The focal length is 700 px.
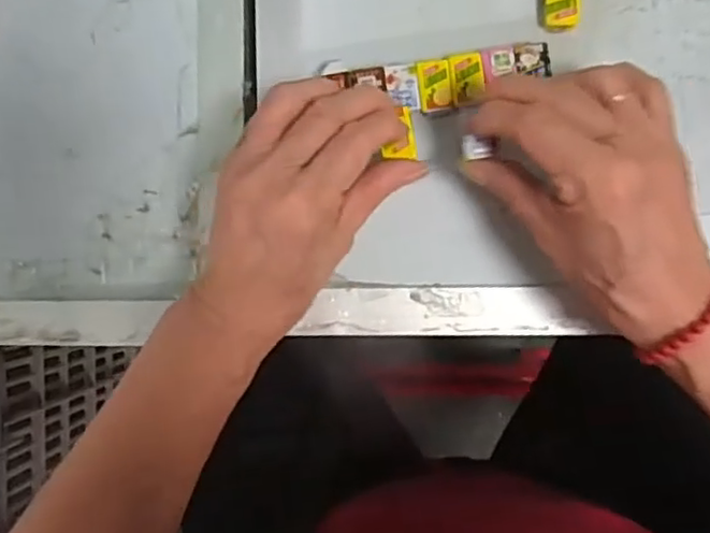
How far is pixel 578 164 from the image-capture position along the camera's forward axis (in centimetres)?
27.5

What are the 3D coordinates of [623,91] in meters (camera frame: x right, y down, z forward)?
(0.116, -0.076, 0.302)

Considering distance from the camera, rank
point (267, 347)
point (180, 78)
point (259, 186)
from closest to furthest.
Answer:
point (259, 186) < point (267, 347) < point (180, 78)

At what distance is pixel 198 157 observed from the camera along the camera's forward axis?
0.376 metres

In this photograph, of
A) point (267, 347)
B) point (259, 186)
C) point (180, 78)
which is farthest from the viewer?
point (180, 78)

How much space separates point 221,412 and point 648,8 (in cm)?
29.1

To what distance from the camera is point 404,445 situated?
570 millimetres

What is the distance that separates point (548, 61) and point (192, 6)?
0.193m

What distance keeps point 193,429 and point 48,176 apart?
0.552 ft

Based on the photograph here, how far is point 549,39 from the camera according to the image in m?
0.355

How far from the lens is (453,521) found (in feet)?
1.256

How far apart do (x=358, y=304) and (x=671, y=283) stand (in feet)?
0.493

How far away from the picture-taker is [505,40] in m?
0.358

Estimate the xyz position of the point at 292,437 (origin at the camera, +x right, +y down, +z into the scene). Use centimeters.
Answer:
(-4.9, 12.9, 54.4)

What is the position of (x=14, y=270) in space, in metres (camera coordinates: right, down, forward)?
(-0.191, 0.001, 0.386)

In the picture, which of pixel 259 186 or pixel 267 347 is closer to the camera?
pixel 259 186

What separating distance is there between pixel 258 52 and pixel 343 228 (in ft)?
0.401

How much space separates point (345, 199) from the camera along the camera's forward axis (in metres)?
0.307

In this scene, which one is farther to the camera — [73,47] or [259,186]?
[73,47]

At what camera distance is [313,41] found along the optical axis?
1.197ft

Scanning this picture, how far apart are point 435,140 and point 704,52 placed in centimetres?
14.1

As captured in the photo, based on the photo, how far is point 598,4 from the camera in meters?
0.355
